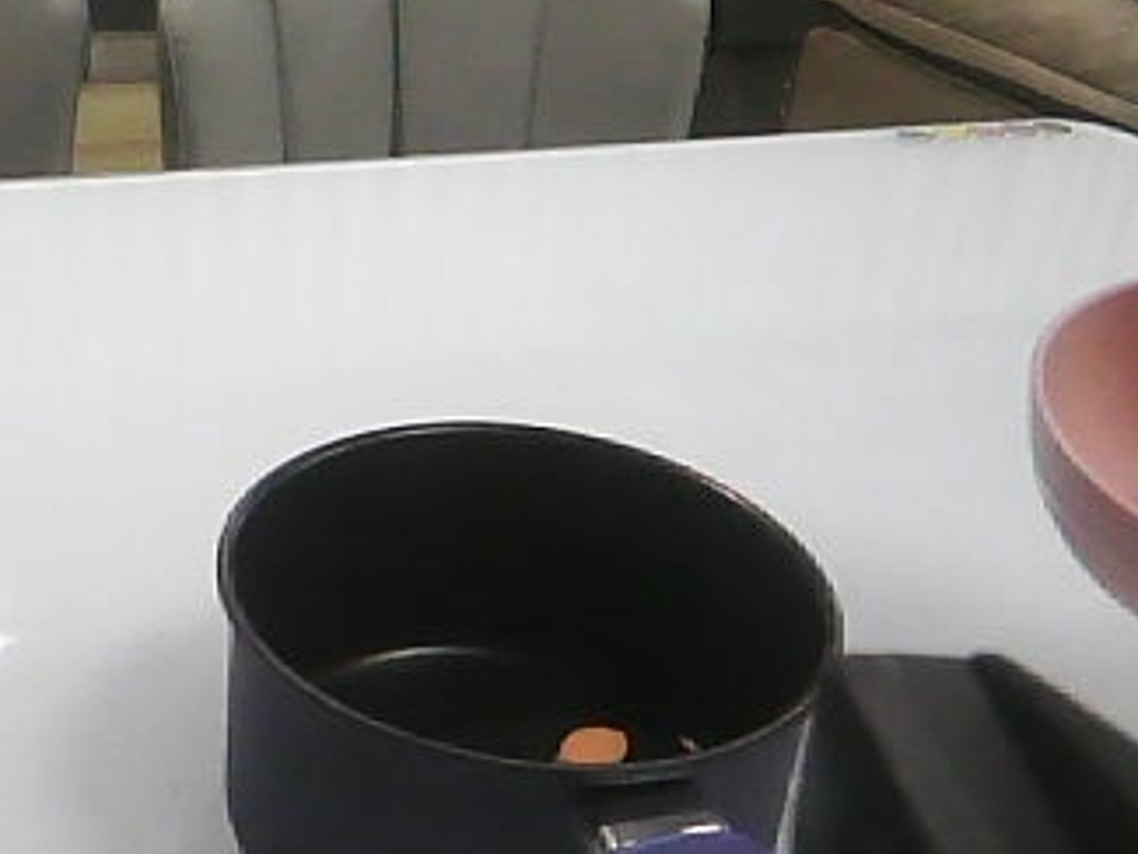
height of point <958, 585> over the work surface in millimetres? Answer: Its height is 0 millimeters.
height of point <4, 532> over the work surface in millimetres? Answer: It's 0 millimeters up.
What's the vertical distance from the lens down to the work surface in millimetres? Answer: The camera is at 347 millimeters.
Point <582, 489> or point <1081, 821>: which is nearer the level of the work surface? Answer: It's point <582, 489>.
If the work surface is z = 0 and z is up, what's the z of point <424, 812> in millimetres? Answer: It's 67 millimeters up.
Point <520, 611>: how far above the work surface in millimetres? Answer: It's 24 millimeters up.
